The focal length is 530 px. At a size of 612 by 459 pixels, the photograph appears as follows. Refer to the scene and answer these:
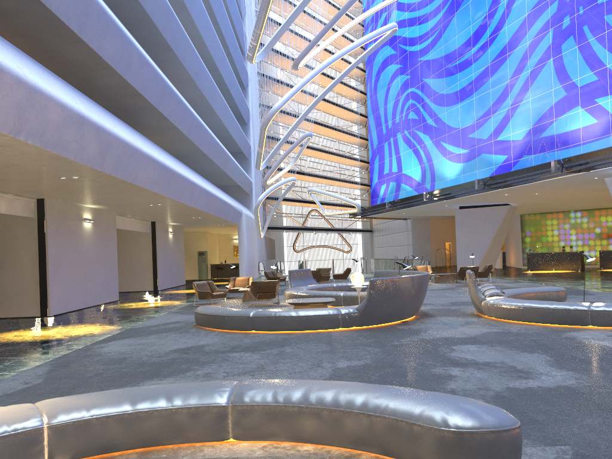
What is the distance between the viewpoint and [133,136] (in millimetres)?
13107

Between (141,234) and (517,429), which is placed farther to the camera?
(141,234)

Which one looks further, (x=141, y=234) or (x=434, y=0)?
(x=434, y=0)

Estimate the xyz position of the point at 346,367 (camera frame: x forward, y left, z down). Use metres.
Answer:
(6.98, -0.53, 1.58)

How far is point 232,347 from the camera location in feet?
29.0

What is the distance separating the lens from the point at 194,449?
13.7ft

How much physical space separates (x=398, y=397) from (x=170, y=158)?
1443cm

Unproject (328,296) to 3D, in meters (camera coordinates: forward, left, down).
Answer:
(14.76, -0.62, 1.37)

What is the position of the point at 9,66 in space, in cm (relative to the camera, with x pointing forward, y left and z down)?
(741, 415, -254)

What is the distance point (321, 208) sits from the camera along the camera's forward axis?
39.9m

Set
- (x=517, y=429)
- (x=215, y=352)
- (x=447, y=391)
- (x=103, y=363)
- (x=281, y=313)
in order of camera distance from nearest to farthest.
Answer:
(x=517, y=429) → (x=447, y=391) → (x=103, y=363) → (x=215, y=352) → (x=281, y=313)

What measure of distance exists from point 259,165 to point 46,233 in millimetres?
13684

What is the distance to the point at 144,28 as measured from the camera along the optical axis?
1753 centimetres

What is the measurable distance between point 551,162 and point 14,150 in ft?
58.8

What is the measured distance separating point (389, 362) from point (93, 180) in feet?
28.8

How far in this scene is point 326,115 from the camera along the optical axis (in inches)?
2079

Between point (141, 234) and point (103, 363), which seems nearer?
point (103, 363)

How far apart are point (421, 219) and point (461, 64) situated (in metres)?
18.4

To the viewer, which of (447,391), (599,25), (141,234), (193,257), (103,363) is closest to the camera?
(447,391)

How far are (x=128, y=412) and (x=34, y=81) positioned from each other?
6139mm

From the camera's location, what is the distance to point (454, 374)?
20.8 ft

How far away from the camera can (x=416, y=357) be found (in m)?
7.46

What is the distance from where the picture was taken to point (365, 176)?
5906 centimetres
